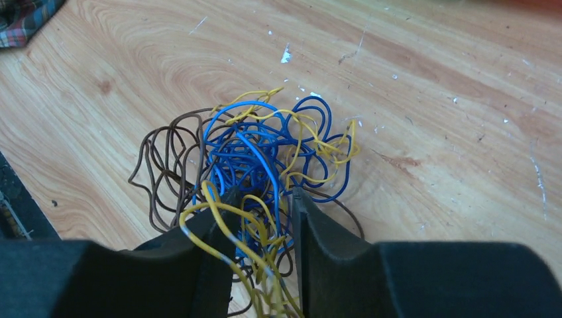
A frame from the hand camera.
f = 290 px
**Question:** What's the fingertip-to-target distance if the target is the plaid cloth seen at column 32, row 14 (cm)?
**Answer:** Approx. 35.3 centimeters

